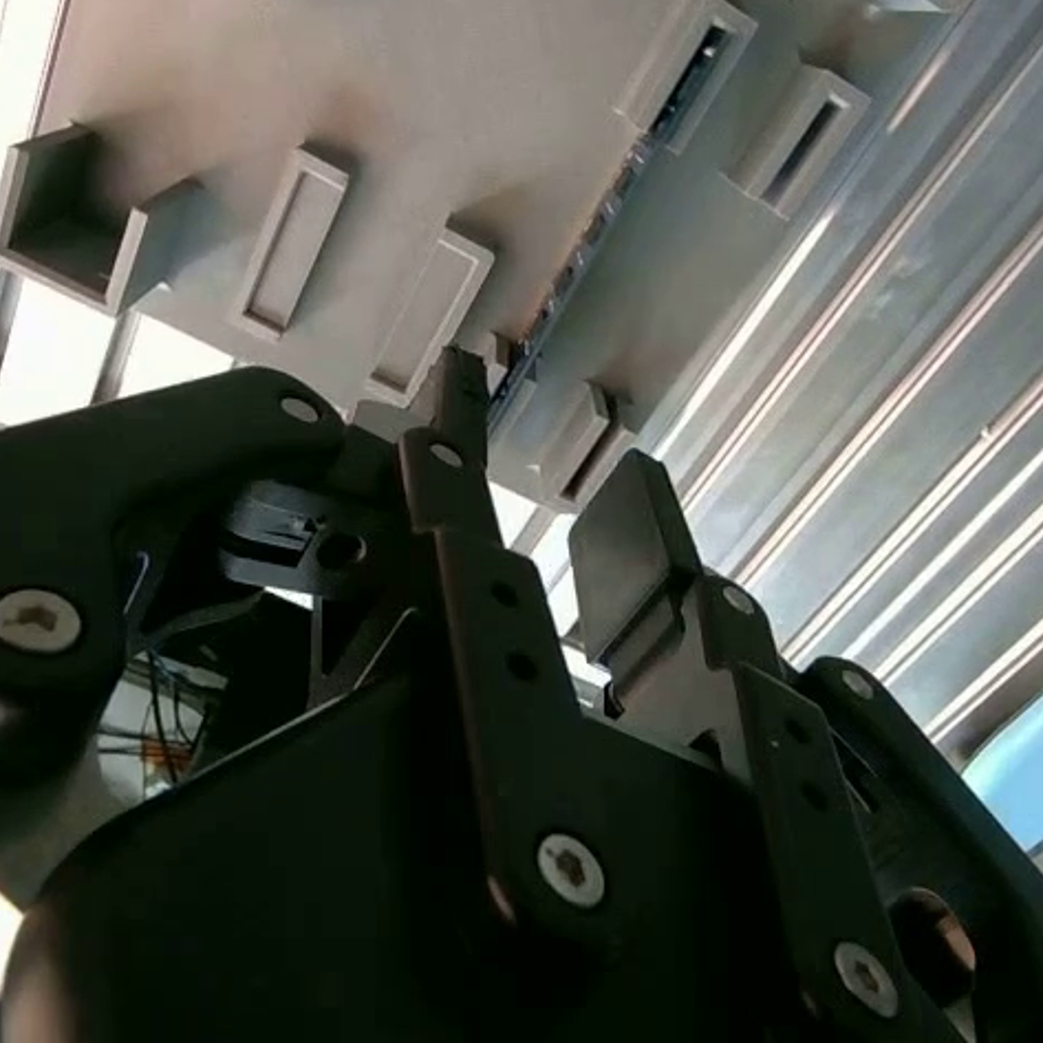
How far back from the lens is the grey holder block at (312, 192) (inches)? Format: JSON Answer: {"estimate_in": 9.9}
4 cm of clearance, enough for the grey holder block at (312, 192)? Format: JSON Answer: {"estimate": true}
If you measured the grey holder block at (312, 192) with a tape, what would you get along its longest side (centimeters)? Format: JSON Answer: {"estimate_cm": 5.8}
